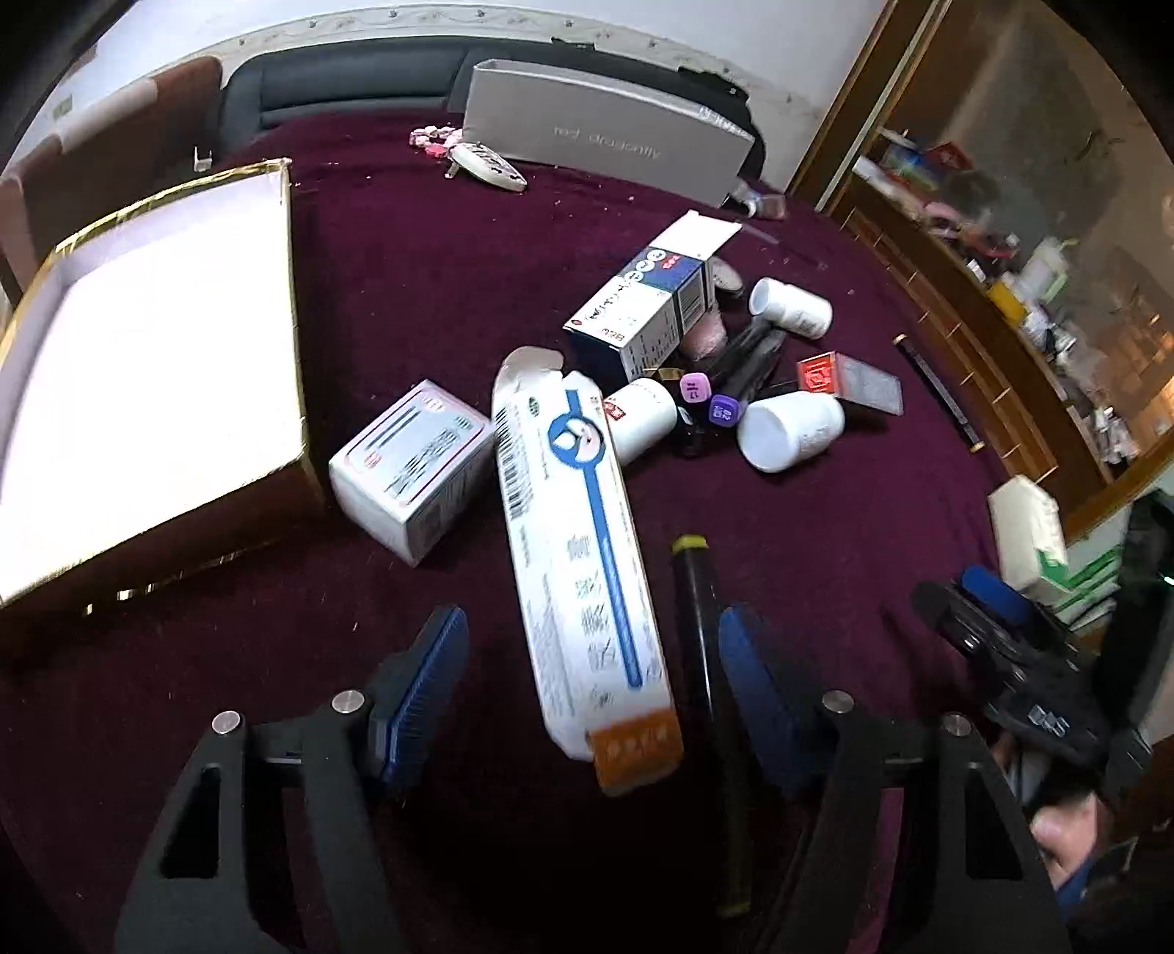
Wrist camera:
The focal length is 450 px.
**Question:** Looking at the long white-and-blue carton near (587, 565), how wide is it (meters)? Tell me briefly.
**Answer:** Approximately 0.041 metres.

**Question:** Let me know the depth of the black marker near (697, 631). I need it in meters. Answer in a sentence.
**Answer:** Its depth is about 0.156 metres.

